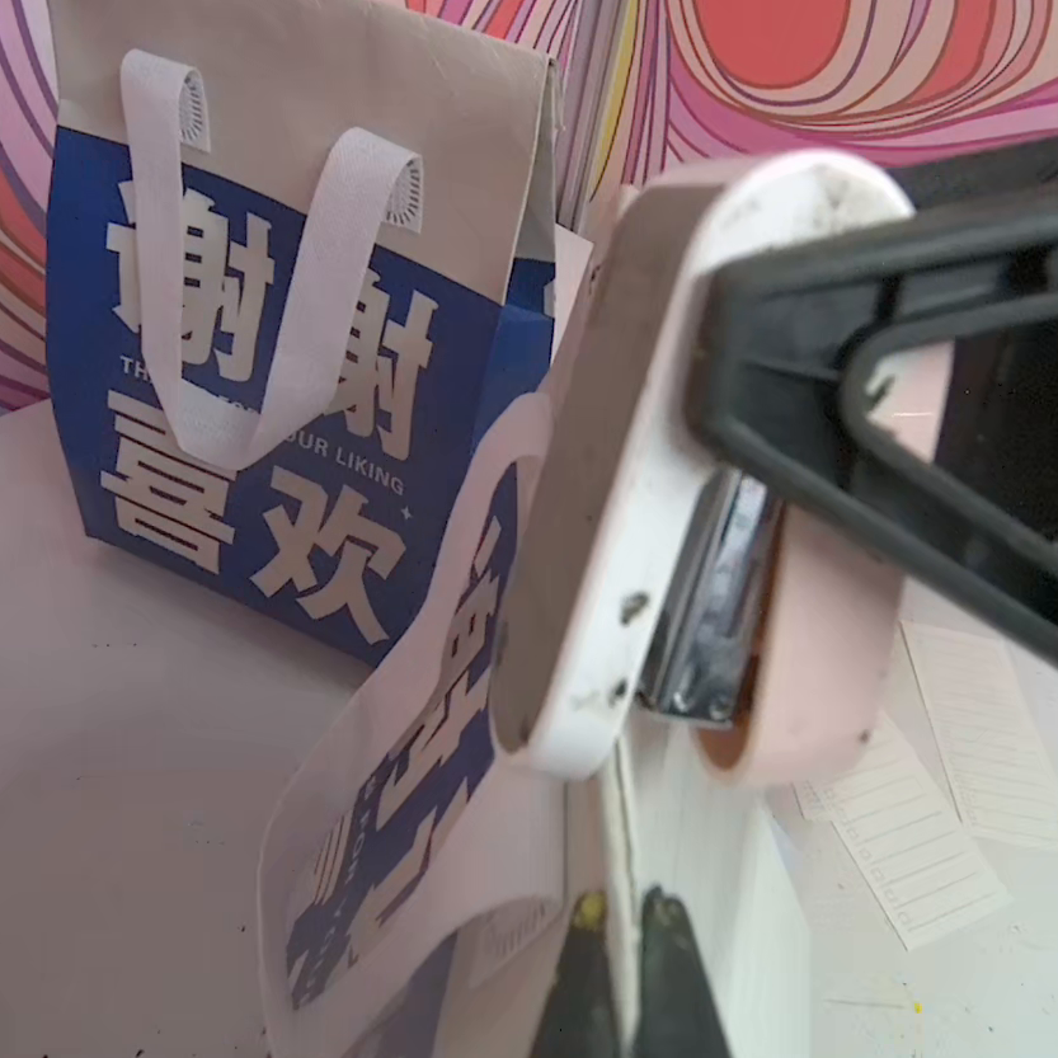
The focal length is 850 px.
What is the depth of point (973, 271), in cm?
7.8
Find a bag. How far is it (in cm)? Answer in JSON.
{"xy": [300, 160], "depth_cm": 30.7}
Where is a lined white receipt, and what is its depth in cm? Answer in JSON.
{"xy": [918, 859], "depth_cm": 41.0}
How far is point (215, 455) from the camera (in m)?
0.354
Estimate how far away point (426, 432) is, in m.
0.330
